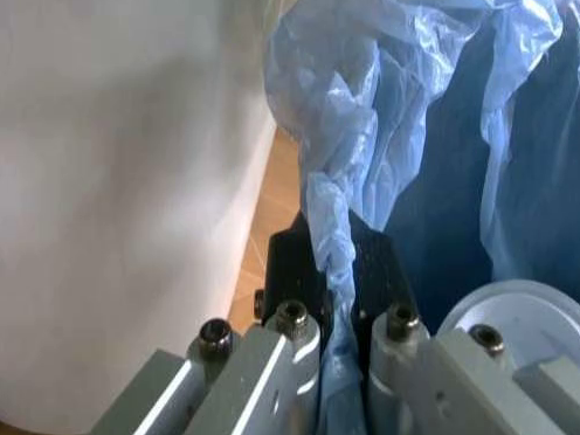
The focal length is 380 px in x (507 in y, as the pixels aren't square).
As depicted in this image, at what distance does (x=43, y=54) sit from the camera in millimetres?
195

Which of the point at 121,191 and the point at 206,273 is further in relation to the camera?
the point at 206,273

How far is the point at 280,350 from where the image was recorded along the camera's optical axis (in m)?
0.09

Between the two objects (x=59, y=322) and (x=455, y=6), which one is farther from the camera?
(x=59, y=322)

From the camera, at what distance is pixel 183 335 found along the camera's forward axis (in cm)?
37.9

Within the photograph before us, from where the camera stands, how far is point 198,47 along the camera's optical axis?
0.23 meters

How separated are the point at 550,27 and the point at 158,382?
0.18 metres

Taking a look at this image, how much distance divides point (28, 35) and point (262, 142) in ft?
0.58

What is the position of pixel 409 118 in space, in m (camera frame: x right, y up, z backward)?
(0.044, 0.027, -0.137)

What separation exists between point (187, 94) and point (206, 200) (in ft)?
0.26

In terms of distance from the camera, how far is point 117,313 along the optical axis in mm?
317

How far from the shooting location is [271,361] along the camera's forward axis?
83 mm

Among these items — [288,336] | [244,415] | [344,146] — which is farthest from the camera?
[344,146]

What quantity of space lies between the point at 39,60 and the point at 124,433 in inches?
7.20

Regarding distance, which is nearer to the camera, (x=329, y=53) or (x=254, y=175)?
(x=329, y=53)

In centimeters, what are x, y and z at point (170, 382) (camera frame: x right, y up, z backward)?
(-2.5, -2.6, -8.0)

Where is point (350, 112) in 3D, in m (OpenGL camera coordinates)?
(0.020, 0.026, -0.124)

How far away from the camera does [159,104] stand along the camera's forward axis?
0.23m

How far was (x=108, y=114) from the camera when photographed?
22.2cm

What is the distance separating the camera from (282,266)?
0.12 m

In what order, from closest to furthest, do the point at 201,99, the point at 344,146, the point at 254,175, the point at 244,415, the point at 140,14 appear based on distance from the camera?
1. the point at 244,415
2. the point at 344,146
3. the point at 140,14
4. the point at 201,99
5. the point at 254,175

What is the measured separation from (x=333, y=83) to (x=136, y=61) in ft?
0.44
